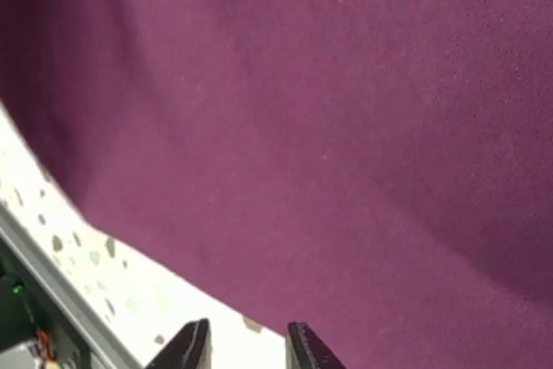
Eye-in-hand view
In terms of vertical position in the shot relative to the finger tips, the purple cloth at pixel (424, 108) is further up.
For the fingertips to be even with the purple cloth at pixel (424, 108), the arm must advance 4.6 centimeters.
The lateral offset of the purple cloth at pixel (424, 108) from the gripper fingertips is 4.3 centimeters to the right.
